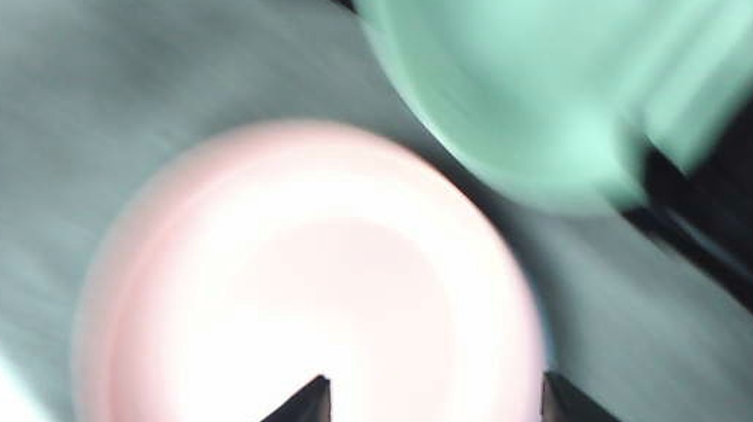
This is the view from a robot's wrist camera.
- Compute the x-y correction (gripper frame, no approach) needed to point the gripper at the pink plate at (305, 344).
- Shift 6.1 cm to the left and 8.7 cm down.
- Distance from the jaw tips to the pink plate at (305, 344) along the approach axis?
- The pink plate at (305, 344) is 16.7 cm ahead.
